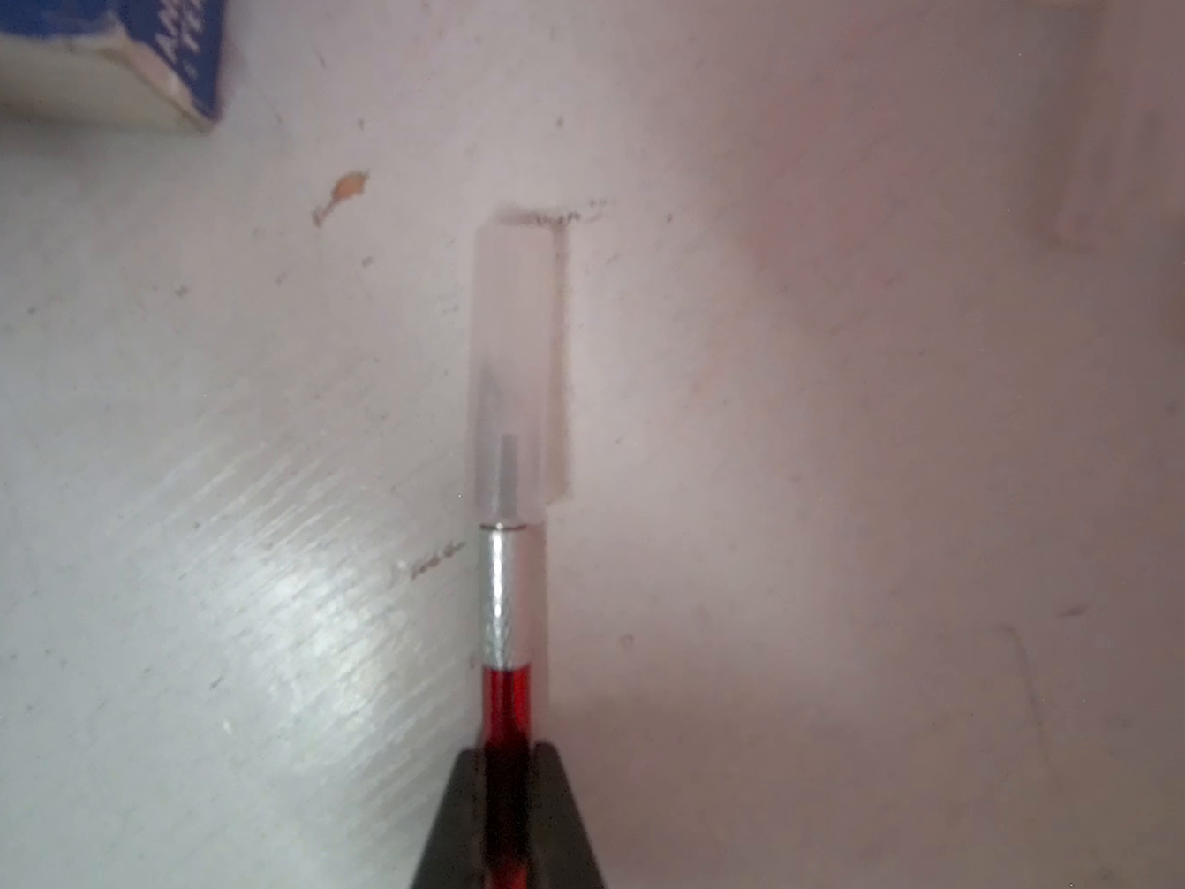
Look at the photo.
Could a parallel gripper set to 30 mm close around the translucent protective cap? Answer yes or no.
yes
